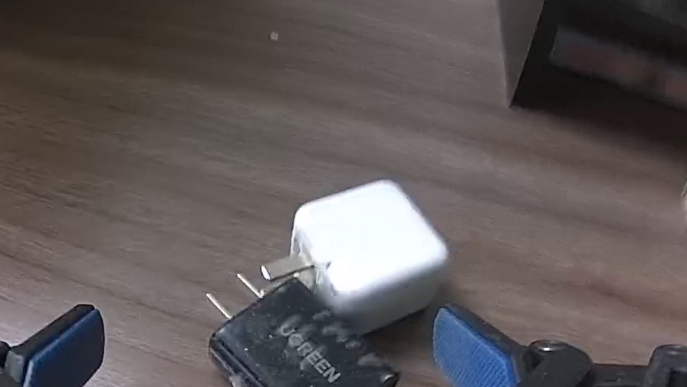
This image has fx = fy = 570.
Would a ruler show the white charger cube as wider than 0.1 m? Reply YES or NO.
NO
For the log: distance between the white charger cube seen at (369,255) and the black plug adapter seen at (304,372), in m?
approx. 0.043 m
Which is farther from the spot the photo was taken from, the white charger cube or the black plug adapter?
the white charger cube
